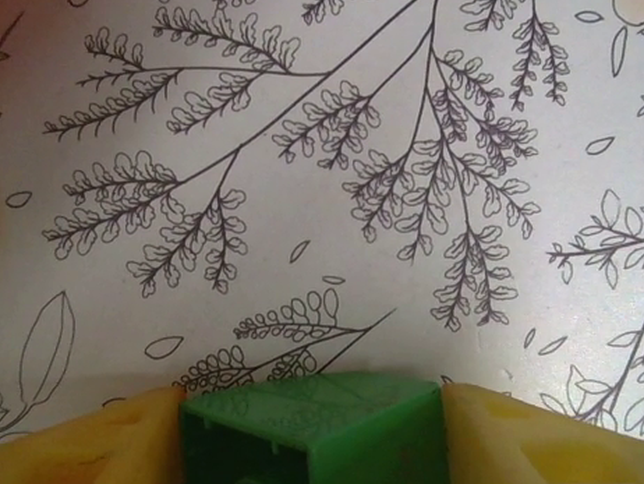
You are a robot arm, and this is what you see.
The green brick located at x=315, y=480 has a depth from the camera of 7.1 cm.
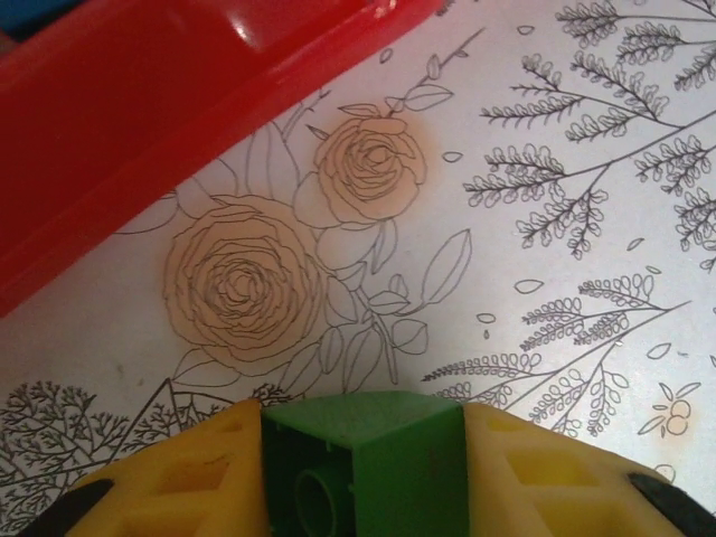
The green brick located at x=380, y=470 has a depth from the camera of 7.4 cm.
